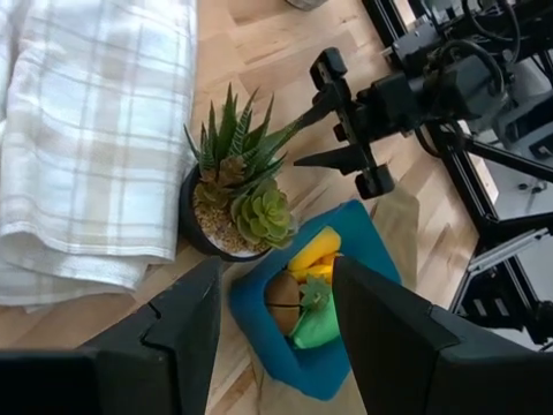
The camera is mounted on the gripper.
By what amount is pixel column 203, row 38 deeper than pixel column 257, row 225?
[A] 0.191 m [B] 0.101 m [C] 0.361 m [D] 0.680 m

[B] 0.101 m

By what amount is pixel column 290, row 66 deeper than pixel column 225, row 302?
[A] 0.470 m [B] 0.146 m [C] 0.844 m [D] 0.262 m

[B] 0.146 m

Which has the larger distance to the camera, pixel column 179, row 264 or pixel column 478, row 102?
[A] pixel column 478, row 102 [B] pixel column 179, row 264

[A] pixel column 478, row 102

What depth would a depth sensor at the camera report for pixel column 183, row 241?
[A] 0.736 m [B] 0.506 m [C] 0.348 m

[C] 0.348 m

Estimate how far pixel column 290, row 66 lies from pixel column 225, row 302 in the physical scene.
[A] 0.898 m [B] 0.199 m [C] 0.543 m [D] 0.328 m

[D] 0.328 m

